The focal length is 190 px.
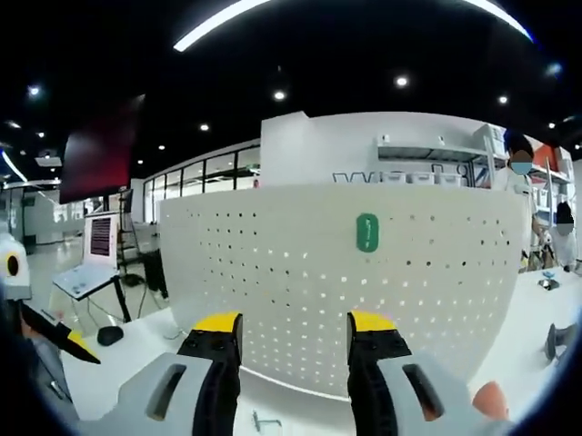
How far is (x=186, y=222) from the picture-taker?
0.343 metres

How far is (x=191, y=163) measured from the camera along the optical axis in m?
4.439

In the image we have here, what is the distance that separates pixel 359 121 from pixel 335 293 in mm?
2790

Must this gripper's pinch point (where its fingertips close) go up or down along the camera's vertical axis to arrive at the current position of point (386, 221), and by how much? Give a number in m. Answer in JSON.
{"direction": "up", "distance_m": 0.060}

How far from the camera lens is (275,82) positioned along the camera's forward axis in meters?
2.178

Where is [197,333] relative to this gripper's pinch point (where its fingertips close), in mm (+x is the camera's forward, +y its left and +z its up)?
(-57, 56, 4)

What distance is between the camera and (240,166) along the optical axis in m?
3.797

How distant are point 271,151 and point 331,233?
2733mm

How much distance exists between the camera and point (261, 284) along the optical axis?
0.276m

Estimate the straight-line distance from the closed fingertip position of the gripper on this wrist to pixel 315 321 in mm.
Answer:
143

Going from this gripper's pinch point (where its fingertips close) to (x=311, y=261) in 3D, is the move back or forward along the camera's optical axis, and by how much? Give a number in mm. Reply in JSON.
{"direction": "forward", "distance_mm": 113}

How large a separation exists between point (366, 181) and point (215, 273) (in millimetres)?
2458

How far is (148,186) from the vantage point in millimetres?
4777

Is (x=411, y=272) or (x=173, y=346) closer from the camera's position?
(x=411, y=272)

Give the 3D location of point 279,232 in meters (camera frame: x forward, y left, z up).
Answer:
(0.256, 0.019, -0.011)

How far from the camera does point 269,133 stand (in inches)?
106.01

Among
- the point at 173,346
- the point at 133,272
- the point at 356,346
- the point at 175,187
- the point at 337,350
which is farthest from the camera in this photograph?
the point at 175,187

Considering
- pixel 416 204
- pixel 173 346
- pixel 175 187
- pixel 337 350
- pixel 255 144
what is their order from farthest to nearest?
pixel 175 187, pixel 255 144, pixel 173 346, pixel 337 350, pixel 416 204

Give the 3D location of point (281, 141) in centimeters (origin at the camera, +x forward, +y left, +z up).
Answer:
(263.5, 18.7, 123.1)

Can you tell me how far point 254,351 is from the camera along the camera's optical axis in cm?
30.3

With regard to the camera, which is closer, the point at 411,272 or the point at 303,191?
the point at 411,272

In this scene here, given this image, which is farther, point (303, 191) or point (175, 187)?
point (175, 187)

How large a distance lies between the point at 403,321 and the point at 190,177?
17.488ft

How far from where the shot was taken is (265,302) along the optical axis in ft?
0.907

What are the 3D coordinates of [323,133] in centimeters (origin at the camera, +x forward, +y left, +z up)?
(255.8, -42.4, 134.2)

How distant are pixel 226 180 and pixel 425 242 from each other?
4245 millimetres

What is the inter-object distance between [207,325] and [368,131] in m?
2.841
